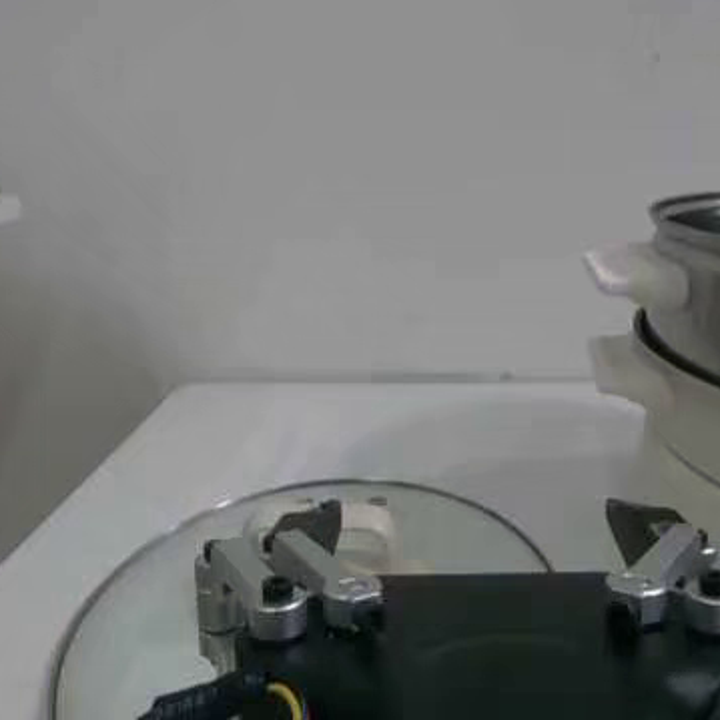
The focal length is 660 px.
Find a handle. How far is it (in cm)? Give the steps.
Pixel: (628, 269)
Endpoints: (590, 276), (686, 276)
Apparent size = 686 − 590 = 96 px
Actual size ≈ 4.9 cm
Distance = focal length × actual size / apparent size = 660 × 4.9 / 96 = 33.7 cm
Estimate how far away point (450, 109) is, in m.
0.629
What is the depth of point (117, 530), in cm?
46.7
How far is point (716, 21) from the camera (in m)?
0.596
